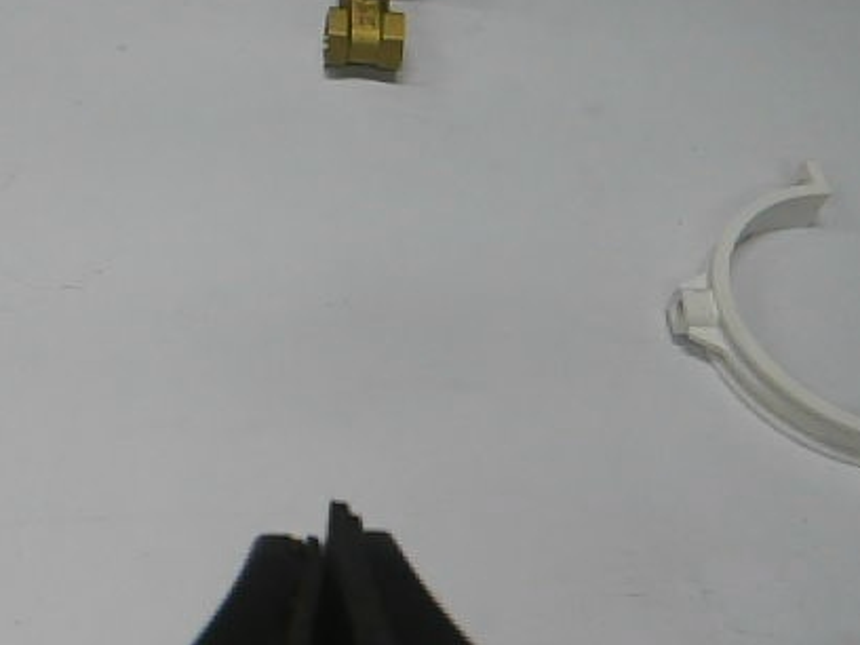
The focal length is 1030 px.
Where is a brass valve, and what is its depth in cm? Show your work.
Pixel: (367, 32)
Edge pixels: (333, 8), (400, 12)
Span in pixels = √((400 - 333)² + (12 - 8)²) = 67 px
Real span ≈ 2.9 cm
Depth = focal length × real span / span in pixels = 1030 × 2.9 / 67 = 44.6 cm
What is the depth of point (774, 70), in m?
0.491
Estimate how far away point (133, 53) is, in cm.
45.6
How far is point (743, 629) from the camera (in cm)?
33.4
